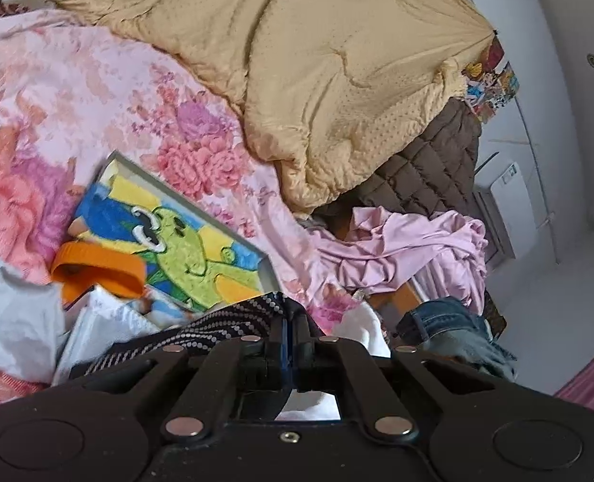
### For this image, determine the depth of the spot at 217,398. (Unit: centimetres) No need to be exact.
Approx. 7 centimetres.

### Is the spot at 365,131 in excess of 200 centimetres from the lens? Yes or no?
No.

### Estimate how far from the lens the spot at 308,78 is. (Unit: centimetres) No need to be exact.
Approx. 106 centimetres.

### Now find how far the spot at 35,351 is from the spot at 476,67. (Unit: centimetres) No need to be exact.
Approx. 184 centimetres.

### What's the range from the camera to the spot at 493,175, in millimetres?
Approx. 1700 millimetres.

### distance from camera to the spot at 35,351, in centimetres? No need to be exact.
Approx. 19 centimetres.

